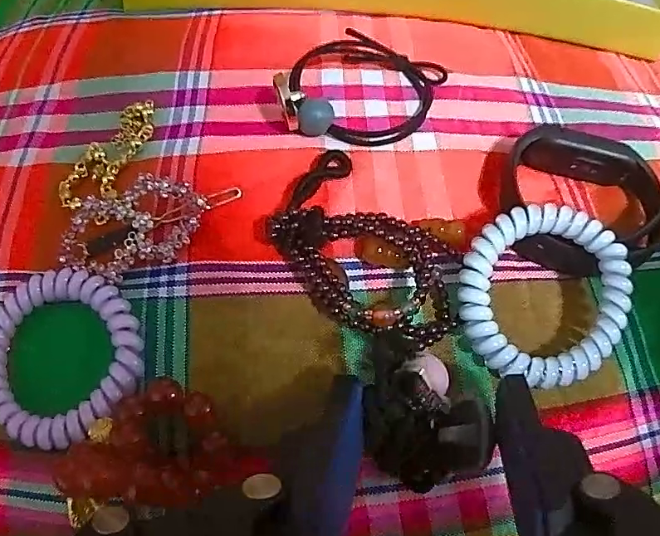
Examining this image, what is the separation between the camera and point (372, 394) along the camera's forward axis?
0.125 meters

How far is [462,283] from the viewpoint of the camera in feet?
0.454

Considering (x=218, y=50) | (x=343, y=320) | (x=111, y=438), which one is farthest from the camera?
(x=218, y=50)

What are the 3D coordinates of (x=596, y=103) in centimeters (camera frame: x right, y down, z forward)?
(11.6, -7.4, 19.5)

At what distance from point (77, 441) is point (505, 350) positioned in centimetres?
11.8

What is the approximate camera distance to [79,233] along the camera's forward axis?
146 mm

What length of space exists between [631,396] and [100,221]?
17.2 centimetres

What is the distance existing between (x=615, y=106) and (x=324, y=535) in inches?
8.36

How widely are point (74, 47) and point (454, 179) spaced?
17.4 centimetres

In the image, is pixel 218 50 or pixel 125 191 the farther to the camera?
pixel 218 50

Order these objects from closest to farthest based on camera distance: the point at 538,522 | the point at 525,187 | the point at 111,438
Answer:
1. the point at 538,522
2. the point at 111,438
3. the point at 525,187

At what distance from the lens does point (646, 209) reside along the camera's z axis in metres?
0.162

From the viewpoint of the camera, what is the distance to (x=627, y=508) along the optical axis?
64mm

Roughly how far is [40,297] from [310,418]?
3.41 inches

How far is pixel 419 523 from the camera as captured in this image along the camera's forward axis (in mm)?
117

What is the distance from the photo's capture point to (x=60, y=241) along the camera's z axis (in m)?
0.149

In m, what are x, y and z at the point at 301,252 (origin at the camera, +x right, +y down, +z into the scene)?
(-0.008, -0.004, 0.146)

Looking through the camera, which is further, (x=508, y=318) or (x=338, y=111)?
(x=338, y=111)

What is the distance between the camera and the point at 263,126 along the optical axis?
0.573 ft

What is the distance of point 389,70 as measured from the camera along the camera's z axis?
0.194 metres

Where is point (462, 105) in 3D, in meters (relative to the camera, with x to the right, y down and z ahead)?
(0.050, -0.063, 0.186)

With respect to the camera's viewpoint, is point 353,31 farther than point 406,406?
Yes

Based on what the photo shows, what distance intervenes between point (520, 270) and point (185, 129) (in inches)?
4.89
